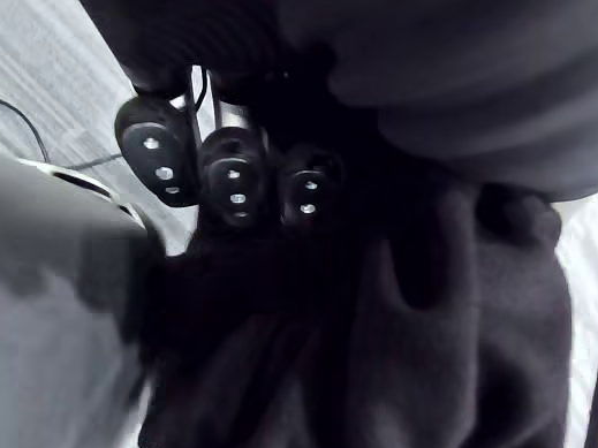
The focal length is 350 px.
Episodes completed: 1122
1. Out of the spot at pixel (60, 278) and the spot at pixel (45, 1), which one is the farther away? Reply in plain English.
The spot at pixel (45, 1) is deeper.
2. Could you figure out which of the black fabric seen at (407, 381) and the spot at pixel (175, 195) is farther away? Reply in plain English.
That's the spot at pixel (175, 195).
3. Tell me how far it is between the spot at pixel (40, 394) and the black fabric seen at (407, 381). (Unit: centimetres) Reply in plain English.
Roughly 7.4 cm.
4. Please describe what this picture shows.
The picture shows a close view of dark, folded fabric beneath black gripper fingers with shiny round spots, with a grey object at the left and a light floor in the upper left corner.
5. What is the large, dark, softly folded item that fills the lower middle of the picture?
A piece of dark fabric
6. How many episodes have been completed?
A total of 1122 episodes have been completed.
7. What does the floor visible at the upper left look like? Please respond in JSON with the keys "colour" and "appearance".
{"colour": "light grey", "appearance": "wood-grain planks"}
